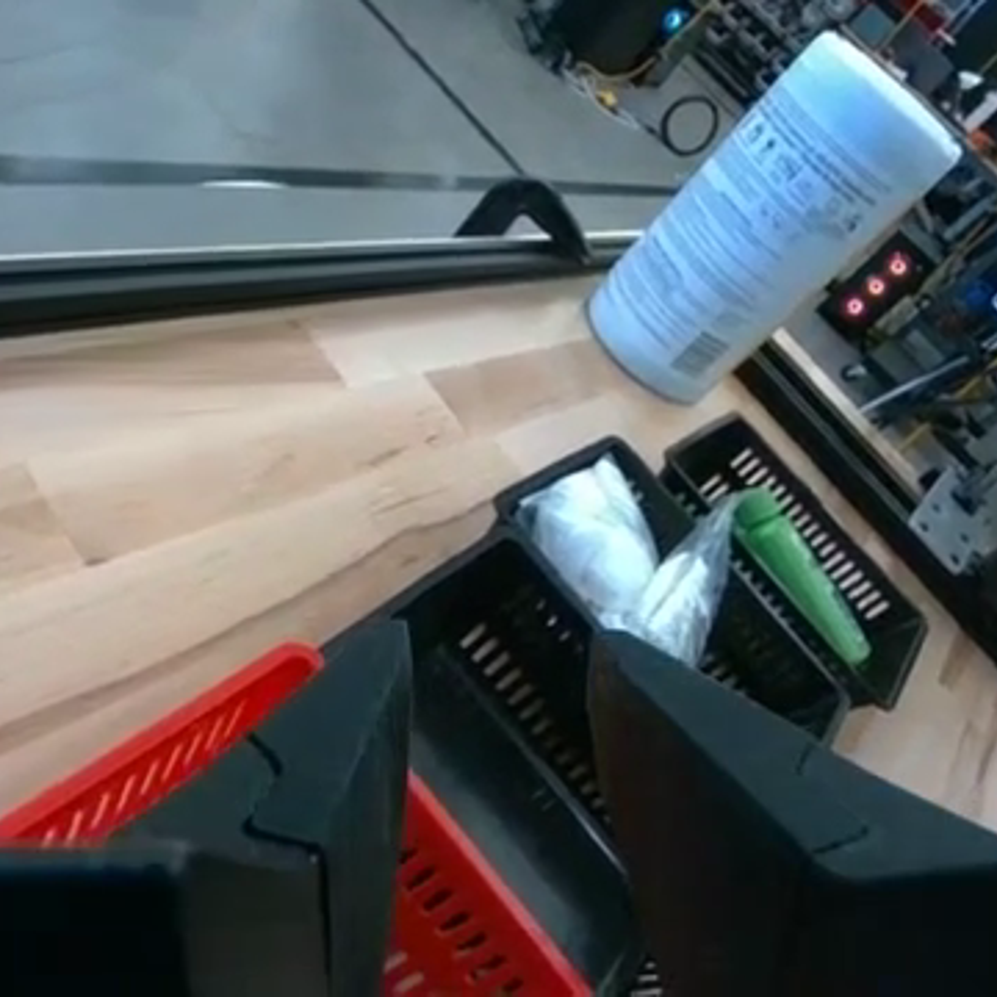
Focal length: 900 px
After the wrist spins the camera 180 degrees about its viewing axis, where does the green bottle at (774, 541) appear, right or left?

left

Should the camera pan right to bring the green bottle at (774, 541) to the centre of the shot?

yes

